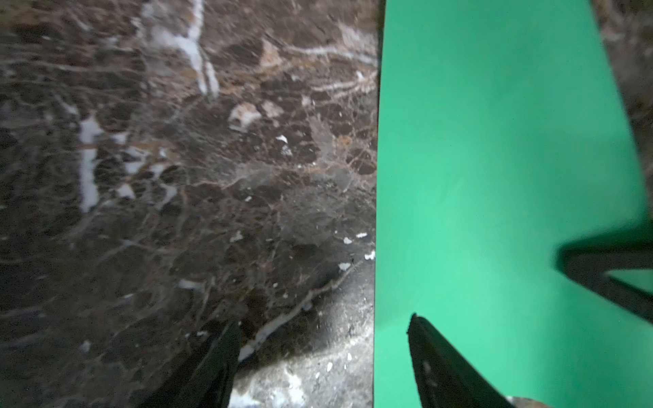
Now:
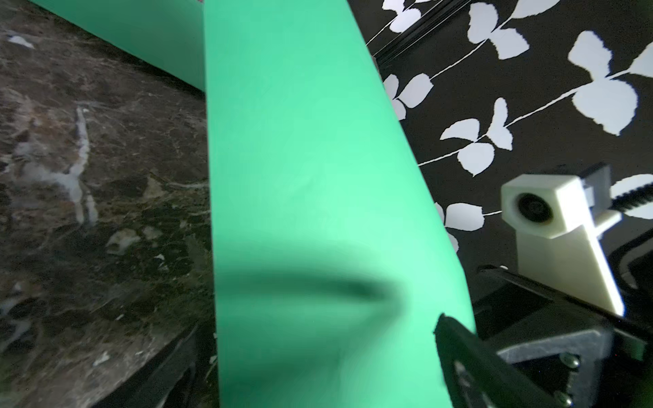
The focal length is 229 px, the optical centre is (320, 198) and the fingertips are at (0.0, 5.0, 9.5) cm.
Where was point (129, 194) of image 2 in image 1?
[245, 62]
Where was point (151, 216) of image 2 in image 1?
[270, 89]
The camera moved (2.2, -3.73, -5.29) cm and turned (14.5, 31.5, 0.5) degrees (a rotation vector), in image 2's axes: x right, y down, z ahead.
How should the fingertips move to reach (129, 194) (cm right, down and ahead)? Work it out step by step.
In image 1: (245, 62)
Lens distortion: small
With the camera's turn undone = (245, 62) rotated by (-14.5, -31.5, -0.5) degrees = (77, 96)
Disparity in y = 96 - 194 = -98 px
Pixels from centre = 96 - 198 = -102 px
Depth = (focal length * move down - pixels from centre * move ahead) / disparity = (229 * (-3.73) - (-102) * (-5.29)) / (-98) = (-854.17 - 539.58) / (-98) = -1393.75 / (-98) = 14.2 cm
Right of the camera = (x - centre x) * depth / focal length = (129 - 320) * 14.2 / 229 = -11.8 cm
Down from the camera = (y - centre y) * depth / focal length = (194 - 198) * 14.2 / 229 = -0.2 cm
Offset = (right, down, depth) - fingertips = (-11.8, -0.2, 14.2) - (0.0, 5.0, 9.5) = (-11.8, -5.2, 4.7) cm
Would the fingertips close on that exact spot? no
